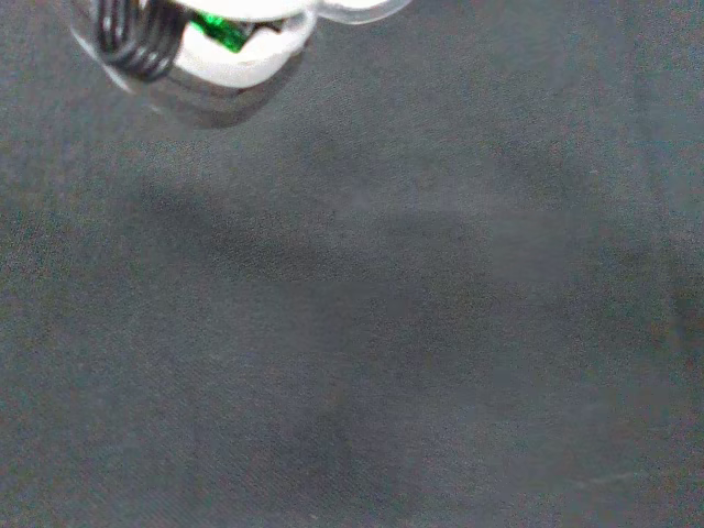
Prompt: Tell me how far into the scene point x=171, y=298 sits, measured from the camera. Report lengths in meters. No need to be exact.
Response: It's about 0.16 meters away.

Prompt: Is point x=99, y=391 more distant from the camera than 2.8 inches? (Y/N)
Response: Y

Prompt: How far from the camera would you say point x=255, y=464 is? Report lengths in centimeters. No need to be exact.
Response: Estimated at 15 centimeters.

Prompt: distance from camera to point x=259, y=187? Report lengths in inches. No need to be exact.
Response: That's 7 inches.

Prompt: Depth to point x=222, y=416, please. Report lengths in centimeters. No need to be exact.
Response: About 15 centimeters from the camera.

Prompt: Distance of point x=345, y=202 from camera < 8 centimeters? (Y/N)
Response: N

